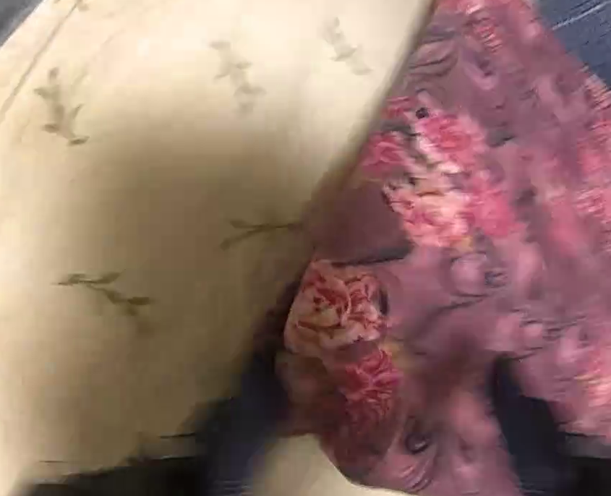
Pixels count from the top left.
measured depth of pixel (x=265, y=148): 6.6 inches.
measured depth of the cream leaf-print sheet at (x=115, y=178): 5.6 inches.
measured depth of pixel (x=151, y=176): 5.8 inches.
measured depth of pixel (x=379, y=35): 8.1 inches.
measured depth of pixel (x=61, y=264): 5.2 inches.
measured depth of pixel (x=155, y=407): 5.4 inches.
